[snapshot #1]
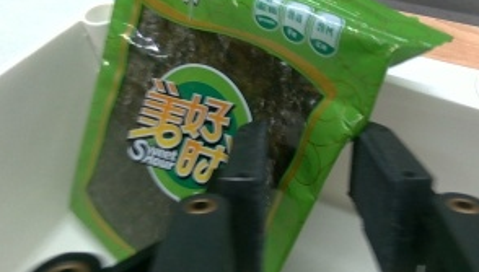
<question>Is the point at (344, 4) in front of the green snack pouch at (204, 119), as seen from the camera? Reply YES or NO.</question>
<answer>YES</answer>
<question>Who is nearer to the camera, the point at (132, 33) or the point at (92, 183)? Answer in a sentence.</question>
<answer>Of the point at (132, 33) and the point at (92, 183), the one in front from the camera's view is the point at (132, 33).</answer>
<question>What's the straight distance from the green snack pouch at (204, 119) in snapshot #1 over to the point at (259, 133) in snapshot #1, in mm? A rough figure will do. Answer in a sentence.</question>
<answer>The distance of the green snack pouch at (204, 119) in snapshot #1 from the point at (259, 133) in snapshot #1 is about 28 mm.</answer>
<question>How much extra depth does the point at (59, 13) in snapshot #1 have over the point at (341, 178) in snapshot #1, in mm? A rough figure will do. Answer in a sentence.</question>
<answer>Compared with the point at (341, 178) in snapshot #1, the point at (59, 13) in snapshot #1 is farther from the lens by 149 mm.</answer>
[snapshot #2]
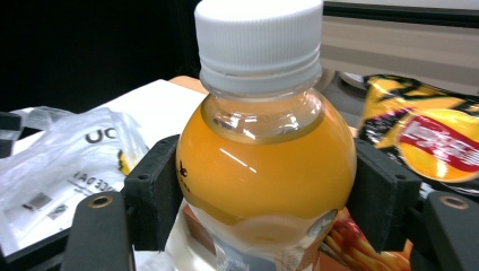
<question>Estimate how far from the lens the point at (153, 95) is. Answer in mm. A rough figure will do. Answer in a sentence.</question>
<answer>Measured from the camera, the point at (153, 95) is 608 mm away.</answer>
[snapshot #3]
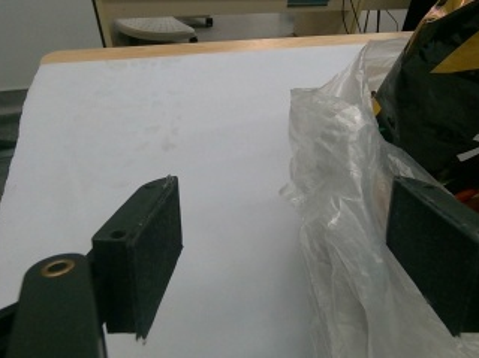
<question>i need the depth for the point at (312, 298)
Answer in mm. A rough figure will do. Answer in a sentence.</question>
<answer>The estimated depth of the point at (312, 298) from the camera is 189 mm.</answer>
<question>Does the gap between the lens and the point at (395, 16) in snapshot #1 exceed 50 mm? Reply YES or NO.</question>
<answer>YES</answer>
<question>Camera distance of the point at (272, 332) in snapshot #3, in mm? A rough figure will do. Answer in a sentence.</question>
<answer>The range from the camera to the point at (272, 332) in snapshot #3 is 179 mm.</answer>
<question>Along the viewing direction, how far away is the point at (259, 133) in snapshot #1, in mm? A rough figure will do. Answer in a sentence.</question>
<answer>The depth of the point at (259, 133) in snapshot #1 is 95 mm.</answer>
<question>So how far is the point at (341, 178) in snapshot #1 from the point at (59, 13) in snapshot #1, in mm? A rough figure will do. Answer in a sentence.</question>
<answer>In the real scene, the point at (341, 178) in snapshot #1 and the point at (59, 13) in snapshot #1 are separated by 283 mm, point to point.</answer>
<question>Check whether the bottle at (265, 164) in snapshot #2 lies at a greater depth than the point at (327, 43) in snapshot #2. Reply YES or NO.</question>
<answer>NO</answer>
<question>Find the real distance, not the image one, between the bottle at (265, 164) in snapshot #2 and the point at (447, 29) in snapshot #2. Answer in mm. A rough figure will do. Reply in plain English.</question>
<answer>Straight-line distance, the bottle at (265, 164) in snapshot #2 to the point at (447, 29) in snapshot #2: 1370 mm.</answer>
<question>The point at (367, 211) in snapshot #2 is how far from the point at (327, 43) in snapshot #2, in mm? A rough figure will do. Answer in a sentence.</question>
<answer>A straight line from the point at (327, 43) in snapshot #2 to the point at (367, 211) in snapshot #2 would be 1445 mm long.</answer>
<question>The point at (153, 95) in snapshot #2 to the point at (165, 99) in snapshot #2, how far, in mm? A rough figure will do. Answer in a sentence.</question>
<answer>The 3D distance between the point at (153, 95) in snapshot #2 and the point at (165, 99) in snapshot #2 comes to 45 mm.</answer>
